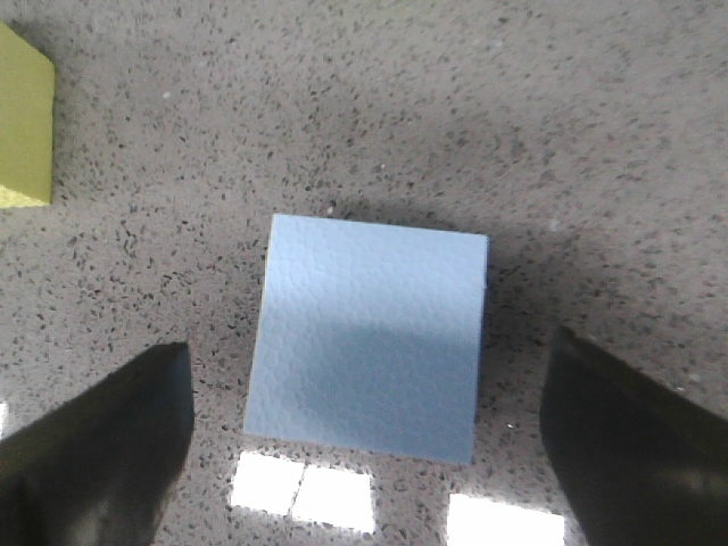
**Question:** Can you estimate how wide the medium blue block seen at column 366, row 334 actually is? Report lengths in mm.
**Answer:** roughly 60 mm

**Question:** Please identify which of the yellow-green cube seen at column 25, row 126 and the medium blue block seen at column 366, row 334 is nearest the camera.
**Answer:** The closer one is the medium blue block.

